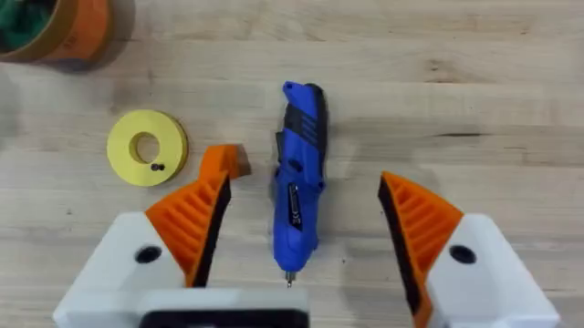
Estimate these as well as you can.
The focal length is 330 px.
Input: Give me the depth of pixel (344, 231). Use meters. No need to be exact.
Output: That's 0.39 m.
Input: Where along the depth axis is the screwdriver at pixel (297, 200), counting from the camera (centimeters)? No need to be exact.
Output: Estimated at 35 cm.
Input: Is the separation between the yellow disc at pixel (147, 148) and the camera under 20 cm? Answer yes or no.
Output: No.
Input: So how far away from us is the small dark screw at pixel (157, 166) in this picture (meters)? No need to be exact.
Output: Looks like 0.37 m.
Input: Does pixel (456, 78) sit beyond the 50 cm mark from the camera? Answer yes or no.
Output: No.
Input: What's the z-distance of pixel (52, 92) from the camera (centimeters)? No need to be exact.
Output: Looks like 40 cm.
